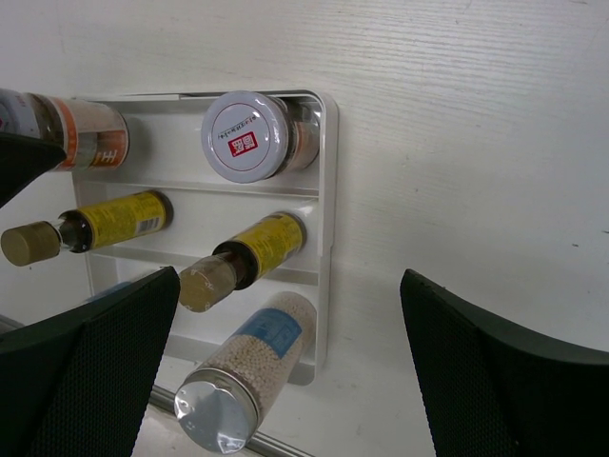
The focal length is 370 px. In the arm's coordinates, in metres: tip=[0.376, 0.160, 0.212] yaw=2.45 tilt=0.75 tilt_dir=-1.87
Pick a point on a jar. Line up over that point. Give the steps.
Jar: at (249, 133)
Where the gripper would land: (374, 210)
Offset right in the image ~ -0.067 m
Offset up in the image ~ 0.062 m
Image right, in the arm's axes = (cos(yaw), sin(yaw)) = (cos(2.45), sin(2.45)) = (-0.770, 0.638)
Image up, in the arm's axes = (-sin(yaw), cos(yaw)) = (-0.638, -0.770)
Move = offset right * image right + offset up * image up = -0.067 * (-0.770, 0.638) + 0.062 * (-0.638, -0.770) = (0.012, -0.090) m
Goal = tip + move = (0.376, 0.160) + (0.012, -0.090) = (0.388, 0.070) m
Distance to move = sqrt(0.012**2 + (-0.090)**2) = 0.091 m
Lined up before moving (within 0.02 m)? 0.091 >= 0.02, so no
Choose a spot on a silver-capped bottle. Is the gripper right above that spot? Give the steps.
Silver-capped bottle: at (243, 376)
Where the gripper would land: (374, 210)
Offset right in the image ~ -0.064 m
Offset up in the image ~ -0.102 m
Image right, in the arm's axes = (cos(yaw), sin(yaw)) = (cos(2.45), sin(2.45)) = (-0.770, 0.638)
Image up, in the arm's axes = (-sin(yaw), cos(yaw)) = (-0.638, -0.770)
Move = offset right * image right + offset up * image up = -0.064 * (-0.770, 0.638) + (-0.102) * (-0.638, -0.770) = (0.114, 0.038) m
Goal = tip + move = (0.376, 0.160) + (0.114, 0.038) = (0.490, 0.198) m
Distance to move = sqrt(0.114**2 + 0.038**2) = 0.120 m
Lined up (within 0.02 m)? 0.120 >= 0.02, so no
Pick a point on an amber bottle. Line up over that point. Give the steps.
Amber bottle: at (243, 262)
Where the gripper would land: (374, 210)
Offset right in the image ~ -0.070 m
Offset up in the image ~ -0.024 m
Image right, in the arm's axes = (cos(yaw), sin(yaw)) = (cos(2.45), sin(2.45)) = (-0.770, 0.638)
Image up, in the arm's axes = (-sin(yaw), cos(yaw)) = (-0.638, -0.770)
Move = offset right * image right + offset up * image up = -0.070 * (-0.770, 0.638) + (-0.024) * (-0.638, -0.770) = (0.069, -0.026) m
Goal = tip + move = (0.376, 0.160) + (0.069, -0.026) = (0.445, 0.134) m
Distance to move = sqrt(0.069**2 + (-0.026)**2) = 0.074 m
Lined up before moving (within 0.02 m)? 0.074 >= 0.02, so no
